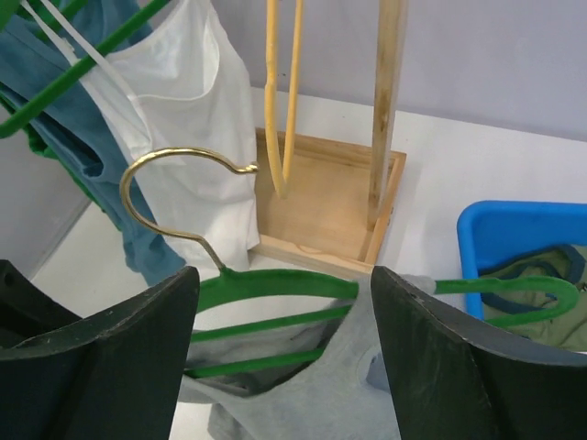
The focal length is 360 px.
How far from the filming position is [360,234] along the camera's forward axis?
61.7 centimetres

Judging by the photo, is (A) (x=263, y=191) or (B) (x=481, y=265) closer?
(B) (x=481, y=265)

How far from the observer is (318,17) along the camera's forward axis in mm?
652

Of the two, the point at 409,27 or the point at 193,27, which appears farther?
the point at 409,27

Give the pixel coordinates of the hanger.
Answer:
(276, 285)

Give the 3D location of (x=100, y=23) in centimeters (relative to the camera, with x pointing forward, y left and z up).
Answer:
(46.3, 25.2, 26.0)

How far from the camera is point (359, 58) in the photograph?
2.270ft

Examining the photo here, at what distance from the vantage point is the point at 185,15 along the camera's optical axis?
42.9cm

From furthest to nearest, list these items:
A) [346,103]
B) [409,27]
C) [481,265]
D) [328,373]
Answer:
[346,103], [409,27], [481,265], [328,373]

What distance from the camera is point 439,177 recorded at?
657 mm

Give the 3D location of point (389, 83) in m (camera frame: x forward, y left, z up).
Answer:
(0.347, -0.093, 0.135)

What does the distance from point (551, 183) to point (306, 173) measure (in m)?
0.431

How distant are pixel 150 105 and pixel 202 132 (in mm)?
79

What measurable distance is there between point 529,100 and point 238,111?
51.9 cm

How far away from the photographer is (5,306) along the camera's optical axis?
0.625ft

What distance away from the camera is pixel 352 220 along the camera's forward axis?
63.3cm

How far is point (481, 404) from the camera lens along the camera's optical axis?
0.215ft

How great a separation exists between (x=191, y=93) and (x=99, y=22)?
0.158 metres
